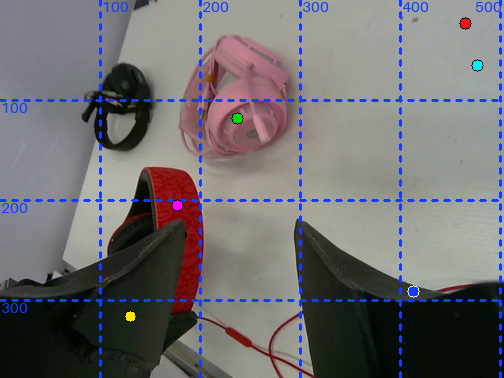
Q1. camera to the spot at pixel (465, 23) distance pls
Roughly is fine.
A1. 13 in

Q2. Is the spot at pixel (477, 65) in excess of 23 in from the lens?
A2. No

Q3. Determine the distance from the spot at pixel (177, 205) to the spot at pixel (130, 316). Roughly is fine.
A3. 6 in

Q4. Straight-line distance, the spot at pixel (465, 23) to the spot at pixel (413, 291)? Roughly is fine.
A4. 15 in

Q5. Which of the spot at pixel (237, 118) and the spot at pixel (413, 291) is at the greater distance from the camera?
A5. The spot at pixel (237, 118)

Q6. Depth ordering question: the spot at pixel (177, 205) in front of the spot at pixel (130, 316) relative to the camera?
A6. No

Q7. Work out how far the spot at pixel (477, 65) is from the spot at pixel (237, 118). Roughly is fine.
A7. 10 in

